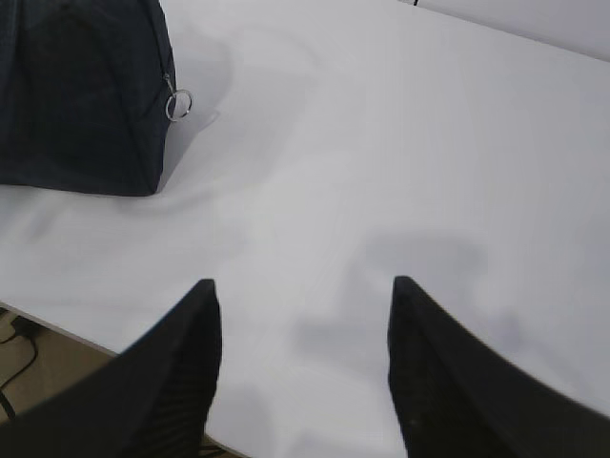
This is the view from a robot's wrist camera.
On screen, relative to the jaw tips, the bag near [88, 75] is higher.
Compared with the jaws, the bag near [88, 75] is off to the left.
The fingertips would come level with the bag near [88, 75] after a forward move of 24.3cm.
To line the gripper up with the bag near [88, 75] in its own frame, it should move 14.5cm left and 2.4cm up.
